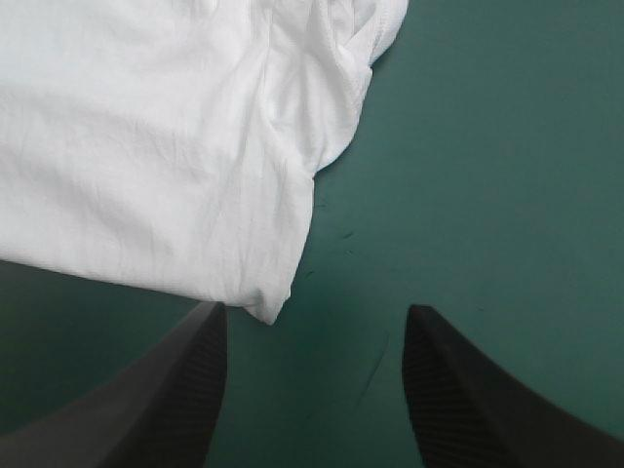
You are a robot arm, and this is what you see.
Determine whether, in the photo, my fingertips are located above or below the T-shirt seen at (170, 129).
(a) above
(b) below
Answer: b
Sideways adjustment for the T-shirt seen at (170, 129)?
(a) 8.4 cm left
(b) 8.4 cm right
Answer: a
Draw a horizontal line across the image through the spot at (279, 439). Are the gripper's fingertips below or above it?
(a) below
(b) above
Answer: b
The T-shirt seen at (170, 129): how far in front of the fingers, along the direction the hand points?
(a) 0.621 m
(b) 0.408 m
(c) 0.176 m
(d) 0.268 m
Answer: c
